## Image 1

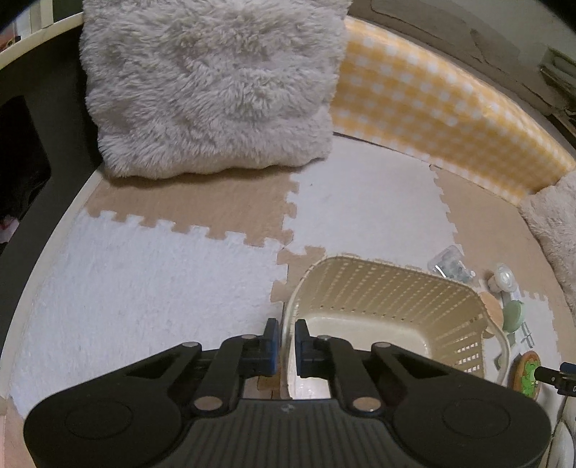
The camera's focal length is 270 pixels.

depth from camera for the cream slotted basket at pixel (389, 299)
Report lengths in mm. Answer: 253 mm.
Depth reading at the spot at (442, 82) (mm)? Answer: 329 mm.
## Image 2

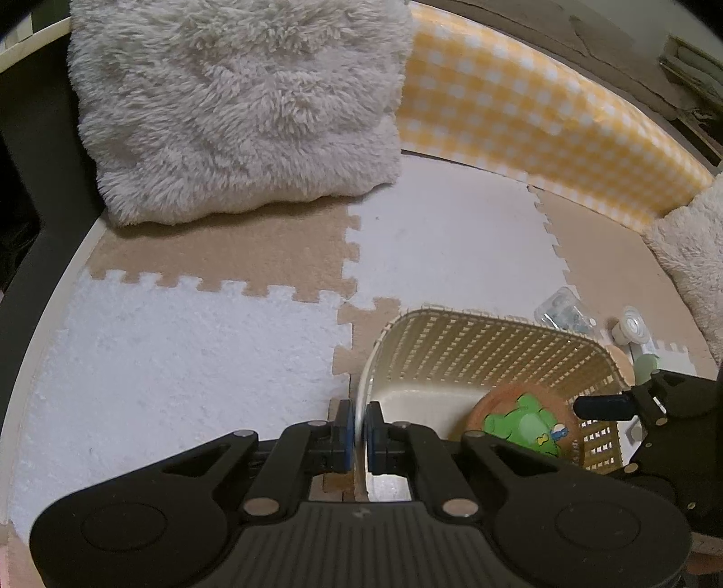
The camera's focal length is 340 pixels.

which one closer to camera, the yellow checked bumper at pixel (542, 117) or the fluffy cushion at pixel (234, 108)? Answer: The fluffy cushion.
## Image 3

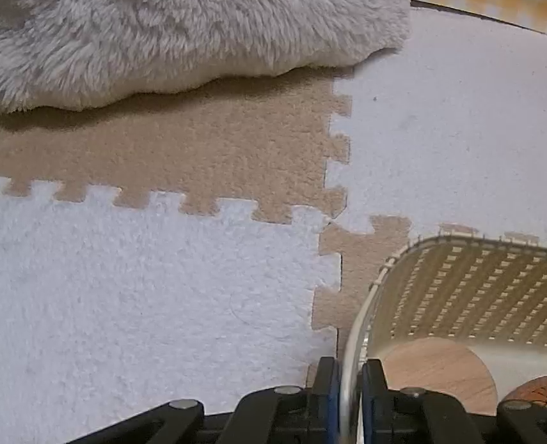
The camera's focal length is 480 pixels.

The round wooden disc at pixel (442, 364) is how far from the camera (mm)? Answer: 223 mm.
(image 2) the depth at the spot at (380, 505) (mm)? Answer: 61 mm.
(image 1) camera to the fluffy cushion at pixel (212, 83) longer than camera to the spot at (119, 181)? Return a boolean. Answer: False
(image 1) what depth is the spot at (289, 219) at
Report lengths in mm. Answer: 347 mm.
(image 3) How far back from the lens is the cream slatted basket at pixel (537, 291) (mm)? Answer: 195 mm.
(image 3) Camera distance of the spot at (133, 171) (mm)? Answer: 317 mm.
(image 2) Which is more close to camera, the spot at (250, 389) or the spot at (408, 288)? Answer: The spot at (250, 389).
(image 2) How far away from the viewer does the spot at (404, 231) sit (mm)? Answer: 368 mm.
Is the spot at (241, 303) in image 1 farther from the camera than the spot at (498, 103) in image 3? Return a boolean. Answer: False
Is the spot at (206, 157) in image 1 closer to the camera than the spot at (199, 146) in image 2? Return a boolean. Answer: False
